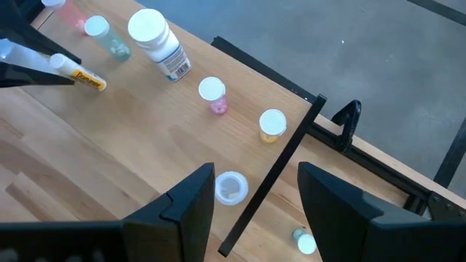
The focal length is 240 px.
**Question:** Would the gripper still be short of the yellow bottle seen at 271,125 after advancing 8 centimetres in the direction it points? Write 1 for yes and 0 for no.
**Answer:** 1

**Question:** is the yellow bottle seen at 271,125 left of the jaws
Write 1 for yes and 0 for no.
**Answer:** 0

